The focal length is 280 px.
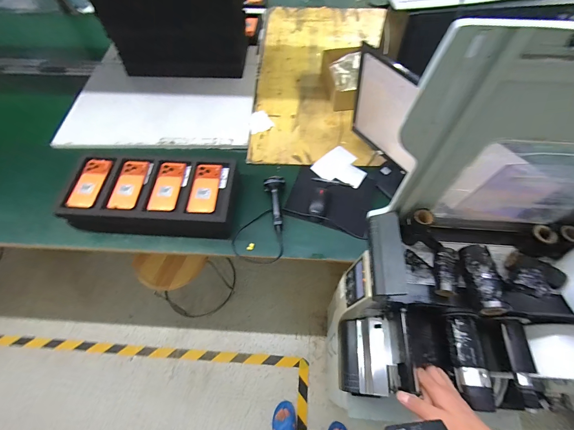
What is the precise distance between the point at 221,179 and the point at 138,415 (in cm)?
120.8

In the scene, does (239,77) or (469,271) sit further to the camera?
(239,77)

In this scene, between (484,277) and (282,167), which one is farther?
(282,167)

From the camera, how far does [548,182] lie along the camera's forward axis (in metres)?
0.48

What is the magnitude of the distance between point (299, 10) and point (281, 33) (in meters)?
0.22

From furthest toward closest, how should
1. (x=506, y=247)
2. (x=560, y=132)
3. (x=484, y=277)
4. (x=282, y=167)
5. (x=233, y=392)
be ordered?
(x=233, y=392), (x=282, y=167), (x=506, y=247), (x=484, y=277), (x=560, y=132)

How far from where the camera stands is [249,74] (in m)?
1.16

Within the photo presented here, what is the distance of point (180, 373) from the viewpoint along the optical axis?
52.14 inches

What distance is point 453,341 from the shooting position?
1.656 ft

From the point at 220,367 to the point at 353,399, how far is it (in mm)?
783

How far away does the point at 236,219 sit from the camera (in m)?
0.97

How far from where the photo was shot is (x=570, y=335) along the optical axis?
0.51 m

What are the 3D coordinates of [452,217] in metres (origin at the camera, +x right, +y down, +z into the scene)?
(0.313, 0.005, 0.527)

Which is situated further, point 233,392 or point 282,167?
point 233,392

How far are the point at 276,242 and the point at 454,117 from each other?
0.56 metres

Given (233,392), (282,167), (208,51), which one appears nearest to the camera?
(282,167)

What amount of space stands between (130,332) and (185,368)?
1.094ft

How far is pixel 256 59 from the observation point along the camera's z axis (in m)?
1.22

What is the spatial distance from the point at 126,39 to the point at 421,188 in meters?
1.17

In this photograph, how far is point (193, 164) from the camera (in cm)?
83.6

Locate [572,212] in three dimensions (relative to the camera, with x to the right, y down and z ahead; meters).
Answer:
(0.513, -0.005, 0.500)

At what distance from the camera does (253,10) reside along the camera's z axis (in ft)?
4.53

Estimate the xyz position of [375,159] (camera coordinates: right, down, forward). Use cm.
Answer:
(30.0, -18.8, 93.9)
